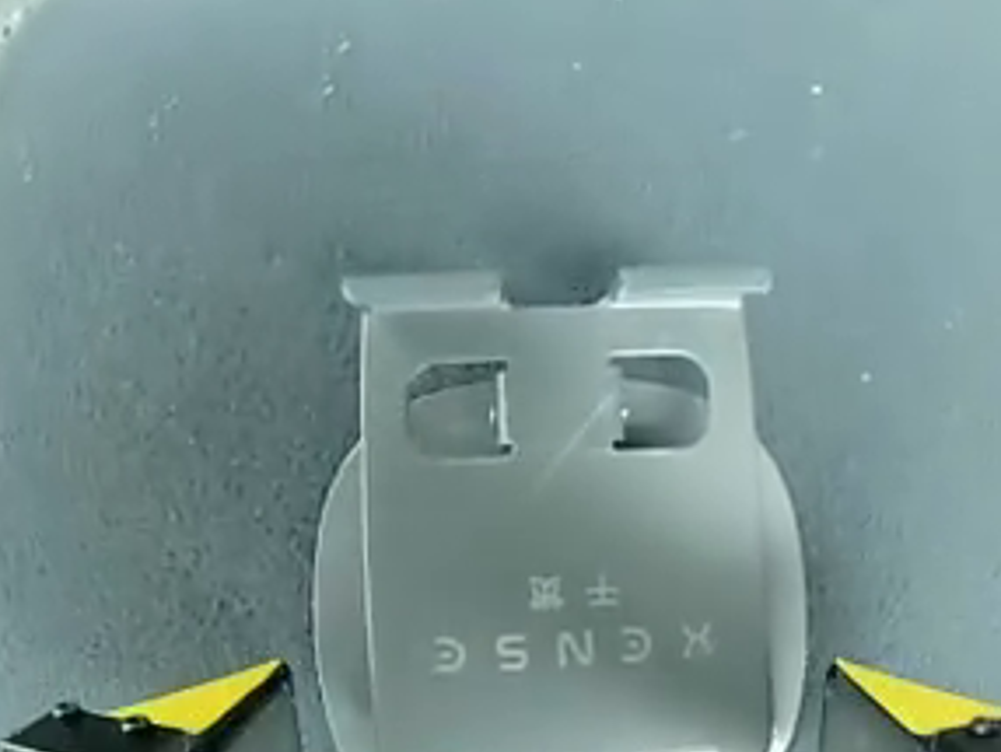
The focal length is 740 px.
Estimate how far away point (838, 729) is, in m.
0.10
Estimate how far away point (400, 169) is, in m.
0.13
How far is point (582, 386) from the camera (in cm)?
10.9
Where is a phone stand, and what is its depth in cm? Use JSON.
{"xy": [561, 575], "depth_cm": 10.4}
